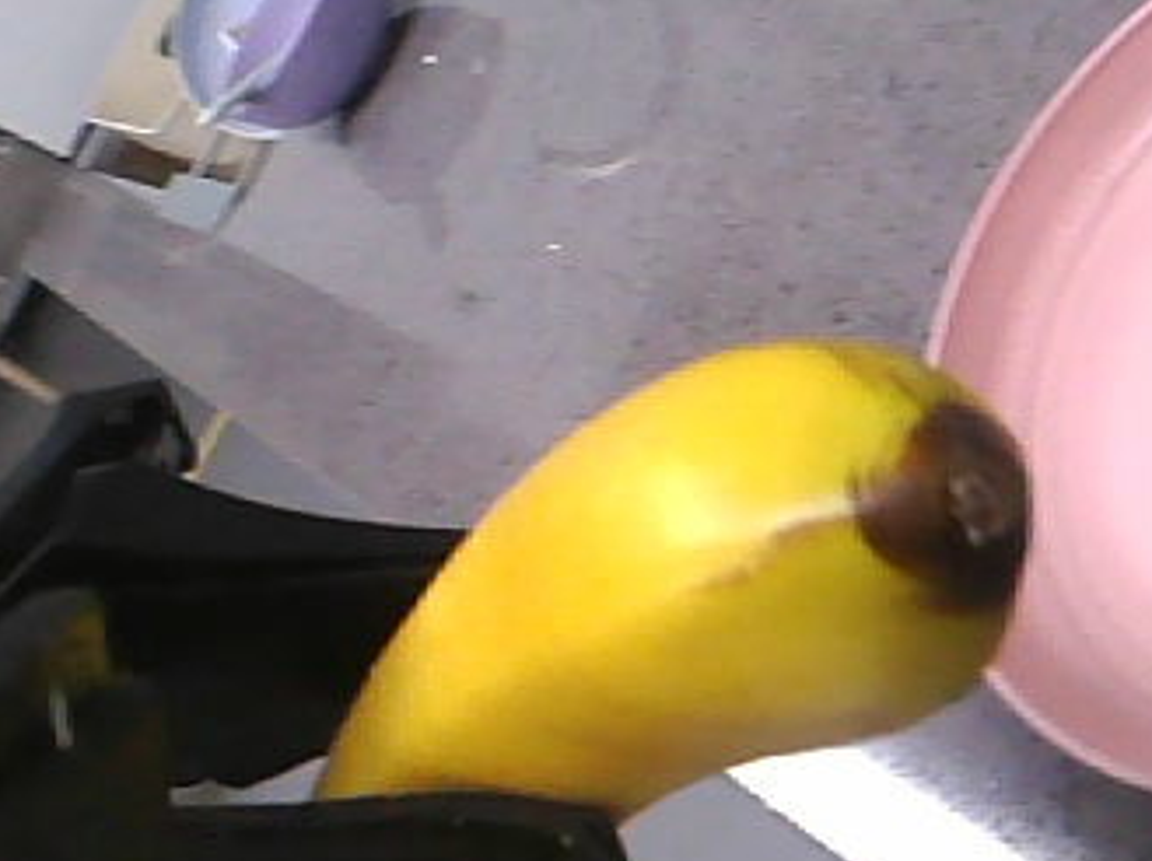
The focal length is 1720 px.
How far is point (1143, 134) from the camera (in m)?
0.41
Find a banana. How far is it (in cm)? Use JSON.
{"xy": [754, 565], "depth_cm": 15.4}
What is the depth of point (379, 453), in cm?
70.7
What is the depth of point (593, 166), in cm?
67.7
